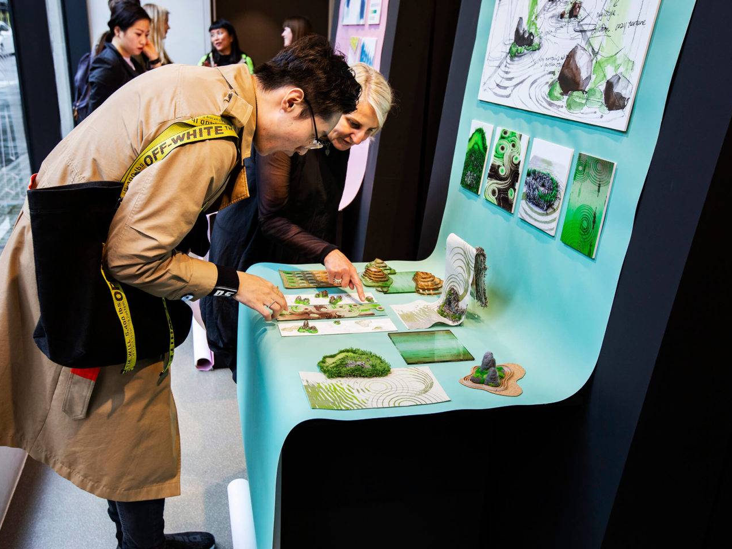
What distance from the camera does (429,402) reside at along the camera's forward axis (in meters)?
1.27

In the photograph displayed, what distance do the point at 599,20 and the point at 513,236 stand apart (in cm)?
58

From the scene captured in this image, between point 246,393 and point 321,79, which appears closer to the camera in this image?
point 321,79

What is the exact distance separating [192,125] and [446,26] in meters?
2.03

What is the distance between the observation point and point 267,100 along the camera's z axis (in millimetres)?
1251

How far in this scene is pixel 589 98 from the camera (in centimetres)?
137

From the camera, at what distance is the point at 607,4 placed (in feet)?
4.29

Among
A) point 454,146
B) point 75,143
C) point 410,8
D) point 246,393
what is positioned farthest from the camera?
point 410,8

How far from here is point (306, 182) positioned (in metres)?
2.04

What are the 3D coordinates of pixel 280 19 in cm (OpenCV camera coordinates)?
(-95, -284, 657)

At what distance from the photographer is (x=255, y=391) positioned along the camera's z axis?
1.53 metres

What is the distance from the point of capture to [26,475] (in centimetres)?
221

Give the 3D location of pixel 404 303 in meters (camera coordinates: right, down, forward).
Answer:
(0.11, 0.09, 1.77)

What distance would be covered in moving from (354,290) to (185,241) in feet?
2.16

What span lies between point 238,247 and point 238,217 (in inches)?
4.5

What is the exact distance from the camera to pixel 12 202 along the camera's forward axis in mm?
3701

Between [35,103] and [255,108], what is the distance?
149 inches

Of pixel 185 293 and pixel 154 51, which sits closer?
pixel 185 293

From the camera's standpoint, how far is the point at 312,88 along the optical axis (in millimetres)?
1234

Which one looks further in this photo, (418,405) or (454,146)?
(454,146)

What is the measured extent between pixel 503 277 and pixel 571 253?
29cm

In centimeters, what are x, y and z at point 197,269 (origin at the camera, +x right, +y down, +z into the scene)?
(-35, -1, 123)

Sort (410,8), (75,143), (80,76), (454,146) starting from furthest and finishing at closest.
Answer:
(80,76)
(410,8)
(454,146)
(75,143)
